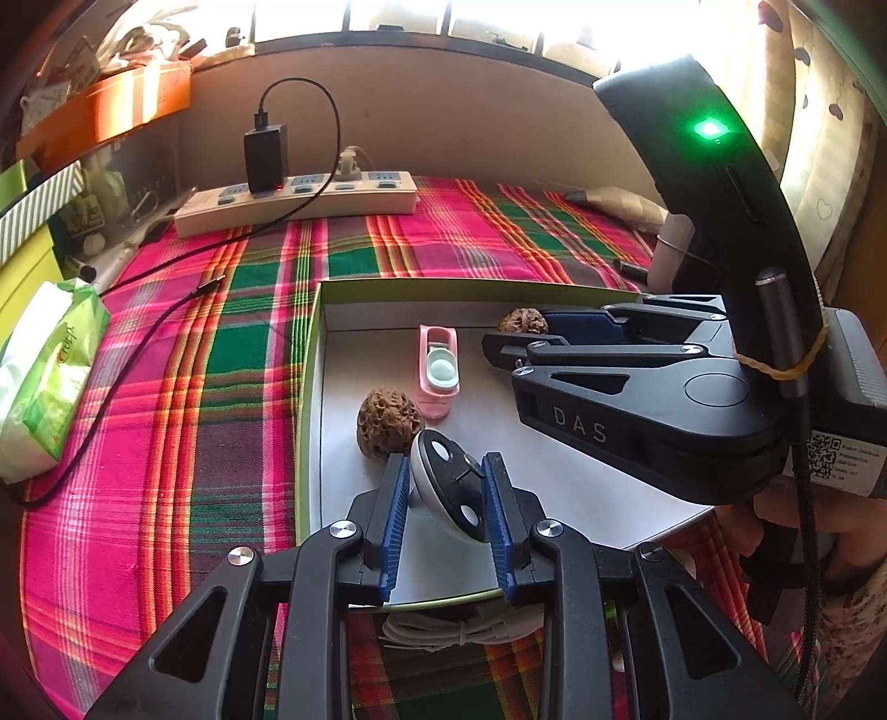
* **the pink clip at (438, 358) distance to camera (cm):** 15.1
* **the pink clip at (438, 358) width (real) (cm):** 1.7
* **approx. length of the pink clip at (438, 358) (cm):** 4.5
